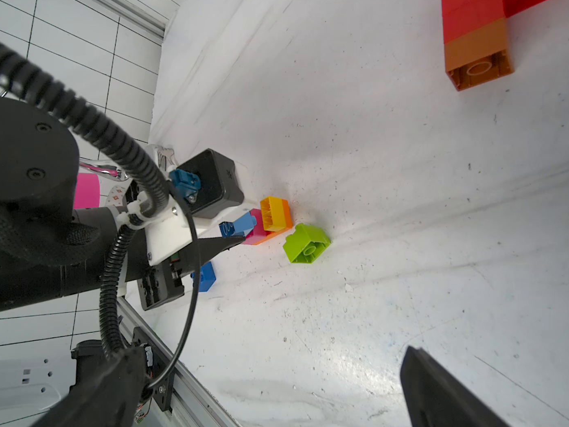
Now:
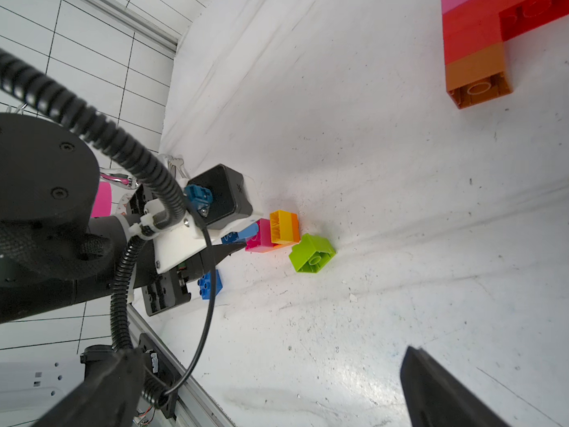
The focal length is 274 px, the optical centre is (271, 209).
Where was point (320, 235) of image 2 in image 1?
[314, 224]
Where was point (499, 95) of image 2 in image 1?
[499, 75]
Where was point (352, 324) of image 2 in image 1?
[348, 314]
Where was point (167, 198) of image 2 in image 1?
[148, 187]
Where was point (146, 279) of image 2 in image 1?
[139, 272]
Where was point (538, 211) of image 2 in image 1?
[538, 196]
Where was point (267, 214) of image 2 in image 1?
[258, 202]
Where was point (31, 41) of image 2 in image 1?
[10, 26]
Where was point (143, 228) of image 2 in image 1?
[130, 216]
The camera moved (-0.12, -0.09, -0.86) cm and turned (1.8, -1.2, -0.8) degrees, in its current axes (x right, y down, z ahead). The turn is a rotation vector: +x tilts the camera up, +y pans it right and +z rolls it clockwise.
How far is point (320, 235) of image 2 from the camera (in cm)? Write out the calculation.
Match in image 1: (314, 224)
Lens distortion: small
Without the rotation = (314, 224) rotated by (-1.8, 1.2, 0.8) degrees = (320, 233)
Shift in y = 233 - 235 = -2 px, too small to triangulate
Depth by eye ≈ 29.1 cm
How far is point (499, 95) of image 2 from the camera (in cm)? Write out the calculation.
Match in image 1: (499, 75)
Lens distortion: small, but non-square pixels can throw off triangulation
Depth by eye ≈ 19.1 cm
